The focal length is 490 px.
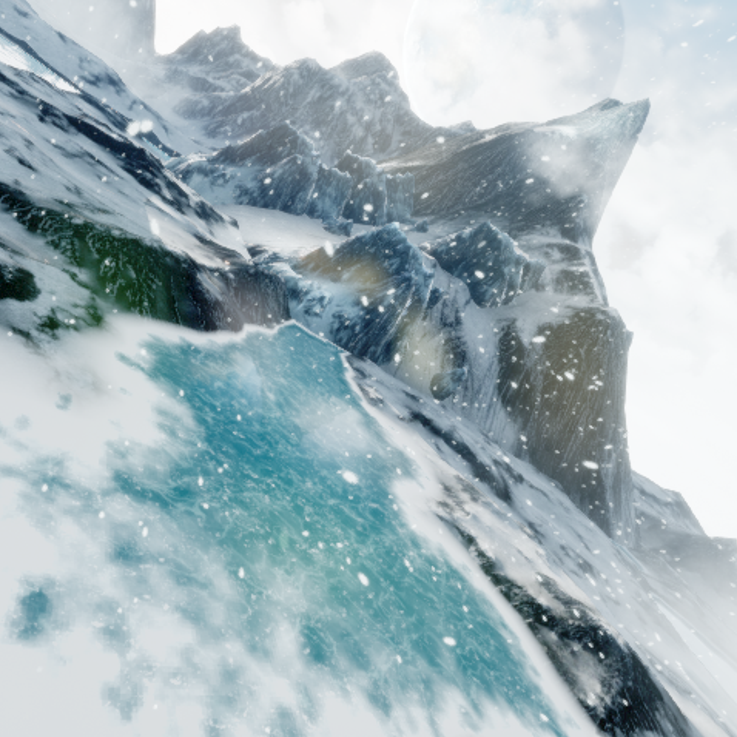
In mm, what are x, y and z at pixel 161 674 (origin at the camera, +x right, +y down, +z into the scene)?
(-1914, 2797, 4624)

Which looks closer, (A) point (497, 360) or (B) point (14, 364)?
(B) point (14, 364)

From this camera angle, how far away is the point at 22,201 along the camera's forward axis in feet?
32.4

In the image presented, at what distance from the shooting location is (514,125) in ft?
168

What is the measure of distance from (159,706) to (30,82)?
24.4 meters

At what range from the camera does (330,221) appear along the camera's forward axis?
3515cm

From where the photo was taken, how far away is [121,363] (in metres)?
8.21

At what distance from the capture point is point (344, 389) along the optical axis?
16.9m

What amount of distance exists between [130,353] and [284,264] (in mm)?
13245

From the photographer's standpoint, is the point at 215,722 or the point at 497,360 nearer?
the point at 215,722

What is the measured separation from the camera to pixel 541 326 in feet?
102

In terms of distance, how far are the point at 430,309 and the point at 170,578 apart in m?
23.6

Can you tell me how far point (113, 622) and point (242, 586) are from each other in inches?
70.6

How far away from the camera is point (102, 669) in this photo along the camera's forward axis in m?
4.29

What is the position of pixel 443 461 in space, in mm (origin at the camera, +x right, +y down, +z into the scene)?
(2456, 3037, 16689)

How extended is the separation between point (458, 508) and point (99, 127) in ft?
68.6

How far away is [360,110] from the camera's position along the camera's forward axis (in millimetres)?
77648

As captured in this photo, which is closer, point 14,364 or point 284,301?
point 14,364

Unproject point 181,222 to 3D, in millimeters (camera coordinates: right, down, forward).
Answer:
(-7148, -5593, 18229)

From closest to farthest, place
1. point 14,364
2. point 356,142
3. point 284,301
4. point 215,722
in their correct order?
point 215,722 → point 14,364 → point 284,301 → point 356,142

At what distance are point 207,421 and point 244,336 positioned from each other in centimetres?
546

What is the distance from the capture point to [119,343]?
8636 mm

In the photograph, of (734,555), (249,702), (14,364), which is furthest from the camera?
(734,555)
